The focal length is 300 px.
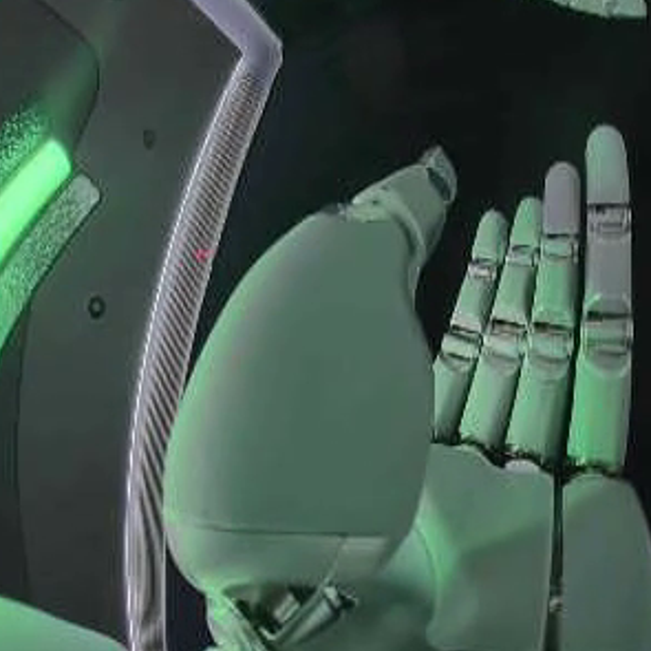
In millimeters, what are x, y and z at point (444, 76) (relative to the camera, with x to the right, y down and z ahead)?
(317, -564, 674)

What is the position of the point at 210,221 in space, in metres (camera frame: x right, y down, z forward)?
(-0.566, -0.379, 1.384)

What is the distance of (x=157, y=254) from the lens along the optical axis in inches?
51.89

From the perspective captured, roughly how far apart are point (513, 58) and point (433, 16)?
36.9cm

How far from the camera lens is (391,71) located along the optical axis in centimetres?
82.3

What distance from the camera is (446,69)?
2.199ft

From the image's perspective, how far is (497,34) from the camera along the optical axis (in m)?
0.559

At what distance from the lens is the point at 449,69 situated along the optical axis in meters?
0.666

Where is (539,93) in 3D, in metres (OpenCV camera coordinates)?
(0.478, -0.423, 0.477)

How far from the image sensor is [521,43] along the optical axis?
1.665 ft

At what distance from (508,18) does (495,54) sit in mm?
121

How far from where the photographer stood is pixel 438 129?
0.670 m

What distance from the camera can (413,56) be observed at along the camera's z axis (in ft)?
2.511

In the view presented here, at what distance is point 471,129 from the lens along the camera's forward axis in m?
0.601
